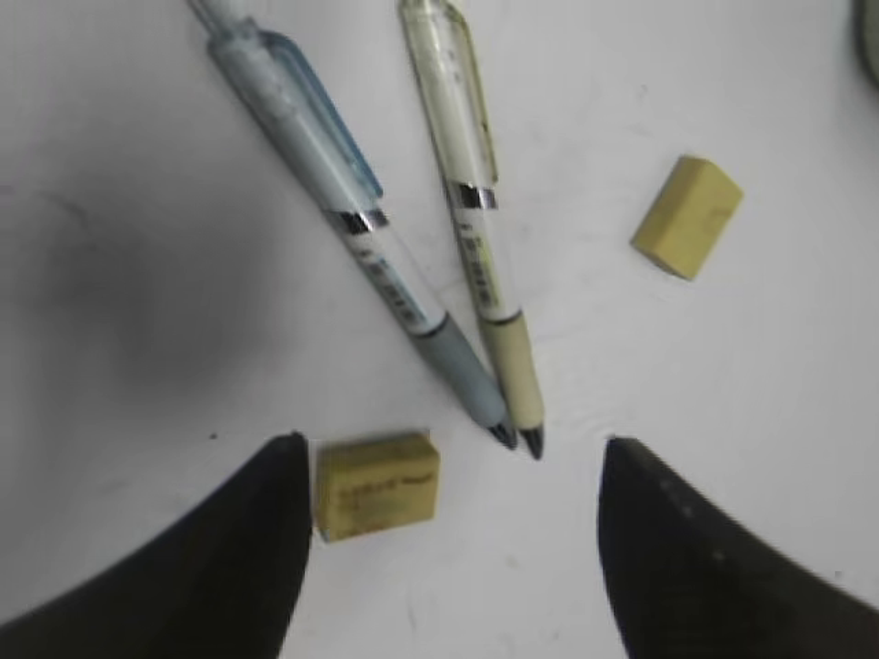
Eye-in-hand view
Measured from the fingertips, the blue pen at pixel (x=361, y=225) is 0.06 metres away.
In the gripper's forward direction, the gap from the tips to the cream pen at pixel (x=474, y=225) measures 0.06 metres.
